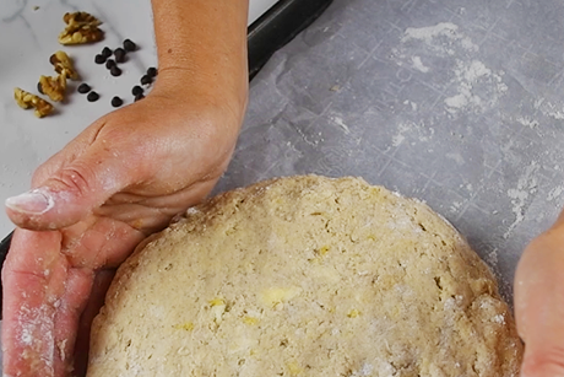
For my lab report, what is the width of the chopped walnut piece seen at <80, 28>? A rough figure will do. 0.02m.
